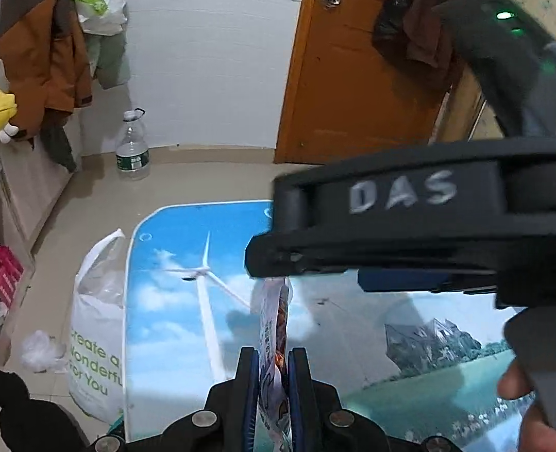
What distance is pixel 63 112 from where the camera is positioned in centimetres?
71.3

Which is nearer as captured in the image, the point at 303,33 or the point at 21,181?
the point at 21,181

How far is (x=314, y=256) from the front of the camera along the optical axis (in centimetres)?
7.5

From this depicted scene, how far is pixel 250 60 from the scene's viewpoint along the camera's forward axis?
130.4 centimetres

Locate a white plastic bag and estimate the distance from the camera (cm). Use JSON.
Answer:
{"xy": [96, 334], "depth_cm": 45.9}

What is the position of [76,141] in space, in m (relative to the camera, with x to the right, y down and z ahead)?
(-0.931, -0.433, 1.230)

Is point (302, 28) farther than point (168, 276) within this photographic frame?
Yes

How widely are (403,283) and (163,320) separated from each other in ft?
0.50

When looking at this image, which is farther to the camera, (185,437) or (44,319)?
(44,319)

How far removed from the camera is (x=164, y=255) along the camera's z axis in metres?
0.25

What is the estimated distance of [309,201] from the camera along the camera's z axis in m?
0.07

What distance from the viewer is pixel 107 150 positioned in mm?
1393

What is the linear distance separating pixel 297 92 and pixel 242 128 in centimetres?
32.0

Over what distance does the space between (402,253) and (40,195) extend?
3.994 feet

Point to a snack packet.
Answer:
(275,339)

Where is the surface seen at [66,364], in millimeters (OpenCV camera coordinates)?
(-550, 334, 621)

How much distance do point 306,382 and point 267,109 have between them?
1.52 metres

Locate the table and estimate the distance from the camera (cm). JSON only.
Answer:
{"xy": [171, 318], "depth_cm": 19.7}

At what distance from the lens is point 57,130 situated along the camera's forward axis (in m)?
0.88

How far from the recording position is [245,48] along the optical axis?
126.0cm
